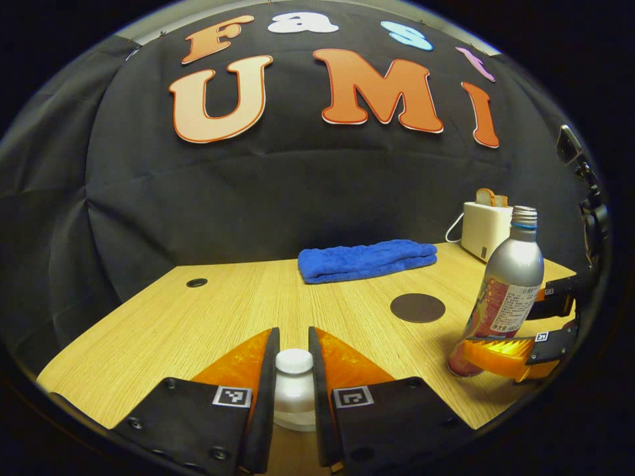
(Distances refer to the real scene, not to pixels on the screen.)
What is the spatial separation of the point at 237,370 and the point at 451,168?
671mm

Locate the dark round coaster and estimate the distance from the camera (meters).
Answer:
[417, 307], 0.315 meters

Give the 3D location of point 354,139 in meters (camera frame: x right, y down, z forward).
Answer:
(0.104, -0.287, 0.491)

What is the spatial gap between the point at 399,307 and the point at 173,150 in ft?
2.291

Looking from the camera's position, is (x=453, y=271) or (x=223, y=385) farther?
(x=453, y=271)

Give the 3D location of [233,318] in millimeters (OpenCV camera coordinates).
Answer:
(-142, 160, 319)

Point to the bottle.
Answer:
(506, 284)

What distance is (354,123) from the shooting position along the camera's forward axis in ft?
1.541

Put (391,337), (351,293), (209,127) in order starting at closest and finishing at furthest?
1. (391,337)
2. (351,293)
3. (209,127)

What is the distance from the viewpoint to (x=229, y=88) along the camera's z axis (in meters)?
0.410

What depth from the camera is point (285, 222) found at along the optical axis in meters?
0.576

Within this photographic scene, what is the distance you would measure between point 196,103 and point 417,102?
623mm

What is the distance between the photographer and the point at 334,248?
1.954ft

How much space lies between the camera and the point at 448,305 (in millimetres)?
301

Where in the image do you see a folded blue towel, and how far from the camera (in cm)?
(367, 260), 50.0 cm

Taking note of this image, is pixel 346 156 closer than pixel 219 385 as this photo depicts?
No

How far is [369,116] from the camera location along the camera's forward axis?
0.460 m

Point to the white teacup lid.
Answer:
(294, 391)

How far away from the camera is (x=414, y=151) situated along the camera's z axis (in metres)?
0.482

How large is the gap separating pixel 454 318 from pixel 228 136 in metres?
0.666

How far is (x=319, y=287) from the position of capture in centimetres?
43.9

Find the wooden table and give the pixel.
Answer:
[196, 324]
